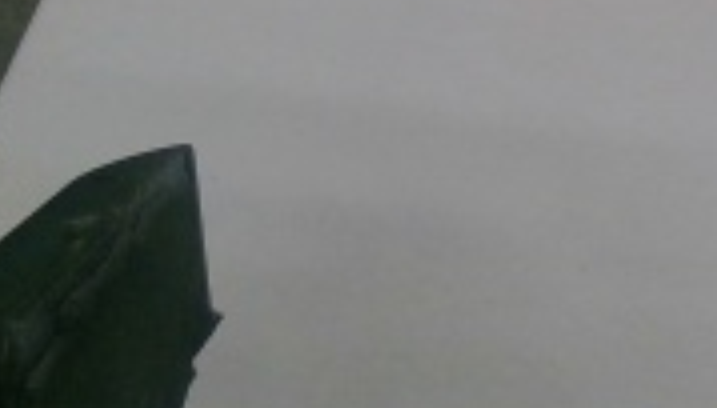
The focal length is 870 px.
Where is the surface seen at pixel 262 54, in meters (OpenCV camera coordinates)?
(-0.021, -0.034, 0.203)

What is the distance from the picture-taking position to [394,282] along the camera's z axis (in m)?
0.17

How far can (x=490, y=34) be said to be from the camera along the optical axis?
21.0 cm

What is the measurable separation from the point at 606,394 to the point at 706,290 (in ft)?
0.11

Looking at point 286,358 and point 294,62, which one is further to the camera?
point 294,62

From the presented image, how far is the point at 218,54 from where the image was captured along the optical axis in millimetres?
202

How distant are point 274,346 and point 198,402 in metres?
0.02

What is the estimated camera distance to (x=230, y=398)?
15.7 centimetres

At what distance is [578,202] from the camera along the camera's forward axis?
0.600 ft

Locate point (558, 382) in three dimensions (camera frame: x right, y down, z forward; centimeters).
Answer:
(3.7, 3.3, 16.0)

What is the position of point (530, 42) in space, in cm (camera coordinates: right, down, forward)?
(4.3, -4.0, 21.0)

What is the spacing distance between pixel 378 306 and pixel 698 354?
63 millimetres

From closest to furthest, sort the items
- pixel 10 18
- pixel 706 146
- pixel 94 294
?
pixel 94 294
pixel 706 146
pixel 10 18

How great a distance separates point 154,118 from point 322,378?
6.9 cm

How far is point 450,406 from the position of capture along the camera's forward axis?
156 mm

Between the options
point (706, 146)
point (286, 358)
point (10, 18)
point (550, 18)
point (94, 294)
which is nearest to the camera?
point (94, 294)

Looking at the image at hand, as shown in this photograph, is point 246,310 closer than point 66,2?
Yes

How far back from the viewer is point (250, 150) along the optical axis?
187 millimetres

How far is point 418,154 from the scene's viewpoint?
189 millimetres

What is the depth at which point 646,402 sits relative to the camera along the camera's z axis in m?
0.16

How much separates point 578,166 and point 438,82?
0.04 m

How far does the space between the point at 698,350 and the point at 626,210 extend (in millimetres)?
34

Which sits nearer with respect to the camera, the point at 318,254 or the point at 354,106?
the point at 318,254
